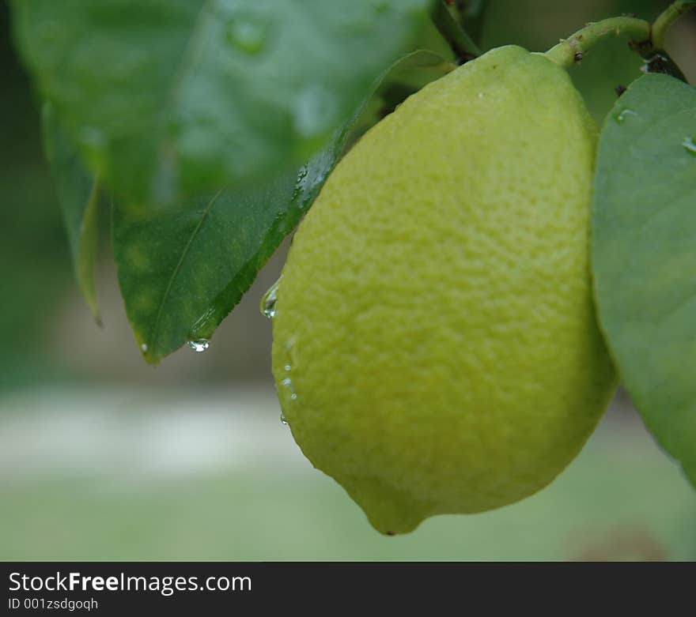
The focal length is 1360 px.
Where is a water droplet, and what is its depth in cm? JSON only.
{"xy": [314, 110], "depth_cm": 17.4}
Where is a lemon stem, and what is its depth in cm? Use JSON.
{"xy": [598, 34], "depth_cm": 24.7}
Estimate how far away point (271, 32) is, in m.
0.18
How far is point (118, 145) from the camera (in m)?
0.17
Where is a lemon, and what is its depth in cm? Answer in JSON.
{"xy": [451, 299], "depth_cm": 21.1}
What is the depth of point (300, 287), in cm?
22.4
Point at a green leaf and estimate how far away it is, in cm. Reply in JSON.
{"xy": [222, 238], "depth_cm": 25.6}
